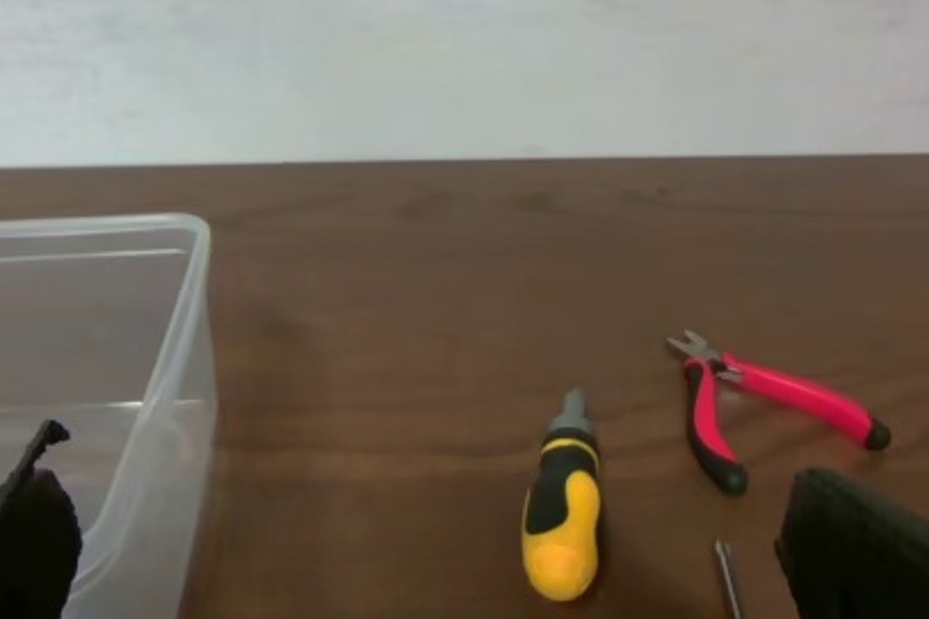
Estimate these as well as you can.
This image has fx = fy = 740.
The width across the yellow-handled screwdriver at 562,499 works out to 2.6 cm.
